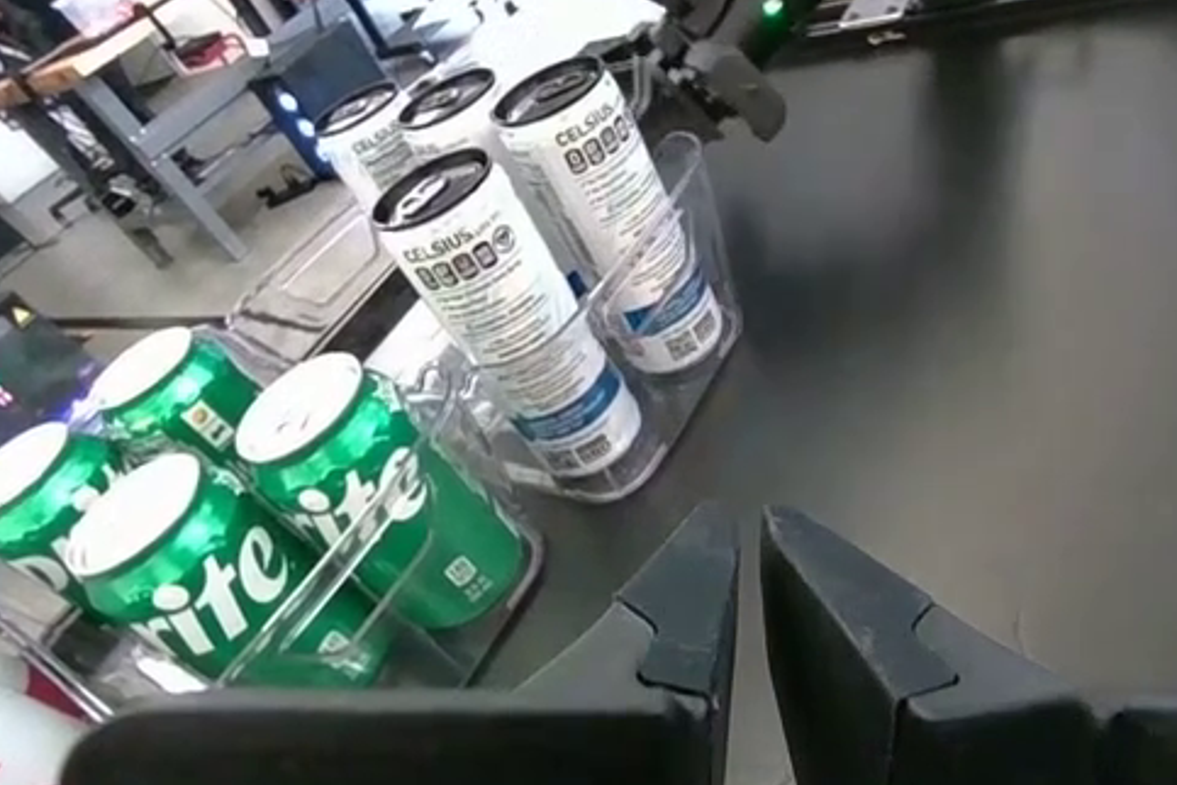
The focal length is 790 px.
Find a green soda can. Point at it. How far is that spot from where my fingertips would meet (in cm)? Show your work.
Where the fingertips would meet: at (746, 542), depth ≈ 11.0 cm
Green soda can: at (23, 498), depth ≈ 35.0 cm
Forward = object depth - fingertip depth = 35.0 - 11.0 = 24.0 cm
Right of the fingertips ≈ -30.2 cm
Down from the fingertips ≈ 2.3 cm
Straight-line distance = sqrt(forward^2 + right^2 + down^2) = sqrt(24.0^2 + (-30.2)^2 + 2.3^2) = 38.6 cm
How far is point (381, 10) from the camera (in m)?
3.66
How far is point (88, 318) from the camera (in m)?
3.09
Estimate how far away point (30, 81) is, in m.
2.68
